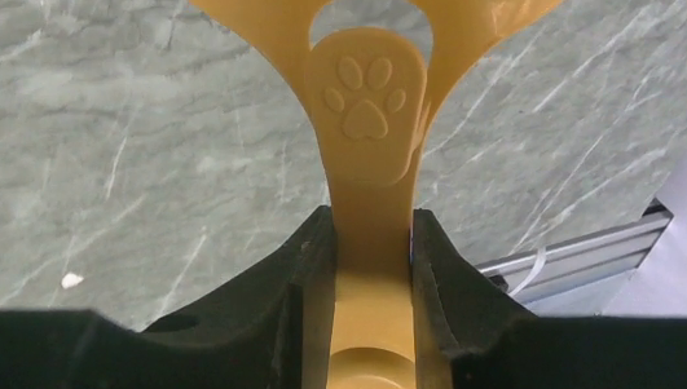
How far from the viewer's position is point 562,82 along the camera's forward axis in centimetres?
29.6

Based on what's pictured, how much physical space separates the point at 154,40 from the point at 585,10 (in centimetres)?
20.2

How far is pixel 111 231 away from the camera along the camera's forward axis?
0.249 metres

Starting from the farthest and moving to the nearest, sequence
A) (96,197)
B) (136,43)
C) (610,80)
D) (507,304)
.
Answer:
(610,80) → (96,197) → (136,43) → (507,304)

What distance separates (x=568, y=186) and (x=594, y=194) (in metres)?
0.039

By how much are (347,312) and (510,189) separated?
24.0 centimetres

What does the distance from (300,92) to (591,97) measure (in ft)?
0.859

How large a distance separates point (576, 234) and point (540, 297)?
0.256 ft

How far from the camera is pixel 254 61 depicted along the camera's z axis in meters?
0.215

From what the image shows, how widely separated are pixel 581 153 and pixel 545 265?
0.126 meters

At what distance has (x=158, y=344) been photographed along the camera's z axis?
0.043 meters

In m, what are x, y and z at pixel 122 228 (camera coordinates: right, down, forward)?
(-0.093, 0.014, 0.250)

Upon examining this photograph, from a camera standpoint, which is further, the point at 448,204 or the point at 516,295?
the point at 516,295

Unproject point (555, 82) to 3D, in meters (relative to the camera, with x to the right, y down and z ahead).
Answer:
(0.116, -0.061, 0.294)

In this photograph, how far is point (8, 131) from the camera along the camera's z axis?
0.199 metres

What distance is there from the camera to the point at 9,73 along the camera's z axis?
0.607ft

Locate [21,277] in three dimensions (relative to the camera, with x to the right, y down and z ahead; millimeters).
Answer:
(-133, 34, 248)

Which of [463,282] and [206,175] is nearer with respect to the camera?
[463,282]

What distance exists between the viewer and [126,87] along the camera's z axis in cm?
20.3

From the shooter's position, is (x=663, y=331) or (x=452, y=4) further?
(x=452, y=4)

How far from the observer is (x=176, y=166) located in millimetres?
237

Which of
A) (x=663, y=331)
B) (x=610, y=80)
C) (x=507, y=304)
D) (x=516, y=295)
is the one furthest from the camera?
(x=516, y=295)

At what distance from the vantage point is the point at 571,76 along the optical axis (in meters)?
0.296
